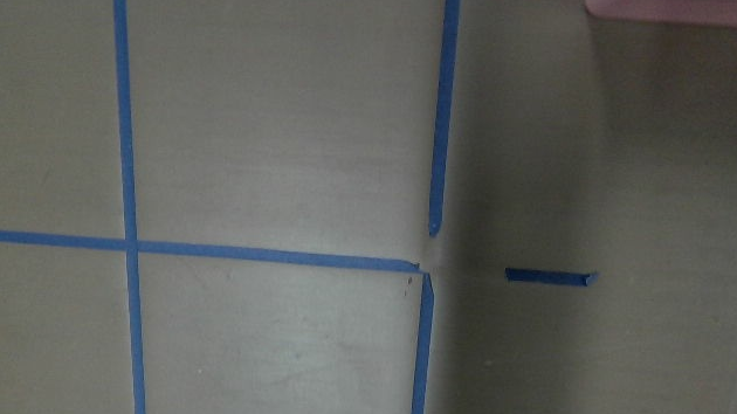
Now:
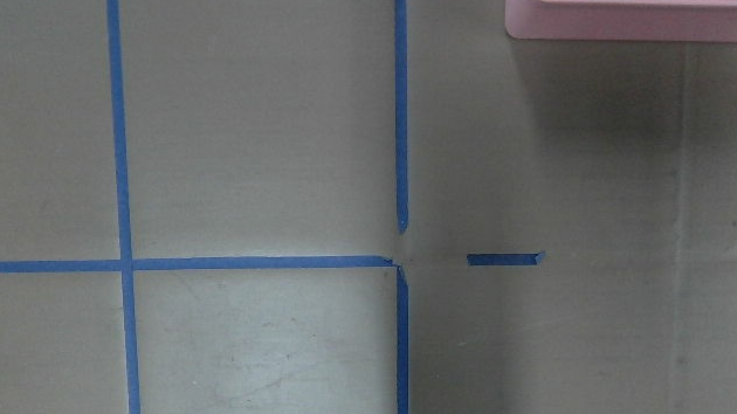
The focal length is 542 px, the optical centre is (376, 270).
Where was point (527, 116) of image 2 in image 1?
[598, 110]
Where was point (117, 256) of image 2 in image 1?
[122, 235]
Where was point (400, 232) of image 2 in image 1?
[431, 236]
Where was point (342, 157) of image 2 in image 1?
[370, 144]
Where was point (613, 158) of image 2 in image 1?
[699, 170]
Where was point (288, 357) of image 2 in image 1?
[298, 357]
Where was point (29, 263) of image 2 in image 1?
[32, 234]
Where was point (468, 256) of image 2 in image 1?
[507, 270]
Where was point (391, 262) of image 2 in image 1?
[417, 268]
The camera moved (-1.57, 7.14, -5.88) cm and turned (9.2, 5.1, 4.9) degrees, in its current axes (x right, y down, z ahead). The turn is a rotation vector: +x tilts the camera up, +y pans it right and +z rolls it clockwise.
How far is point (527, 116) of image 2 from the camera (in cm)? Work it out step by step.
In image 1: (598, 110)
Lens distortion: small
Corrected for the turn = (598, 110) rotated by (-9.2, -5.1, -4.9) degrees = (527, 189)
Parallax in y = 189 - 116 = 73 px
Pixels from centre = 189 - 270 = -81 px
Depth = (focal length · move down - pixels from centre · move ahead) / parallax = (542 · 7.14 - (-81) · (-5.88)) / 73 = (3869.88 - 476.28) / 73 = 3393.6 / 73 = 46.5 cm
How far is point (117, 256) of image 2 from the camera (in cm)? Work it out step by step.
In image 1: (122, 235)
Lens distortion: small
Corrected for the turn = (122, 235) rotated by (-9.2, -5.1, -4.9) degrees = (60, 348)
Parallax in y = 348 - 256 = 92 px
Pixels from centre = 348 - 270 = 78 px
Depth = (focal length · move down - pixels from centre · move ahead) / parallax = (542 · 7.14 - 78 · (-5.88)) / 92 = (3869.88 - (-458.64)) / 92 = 4328.52 / 92 = 47.0 cm
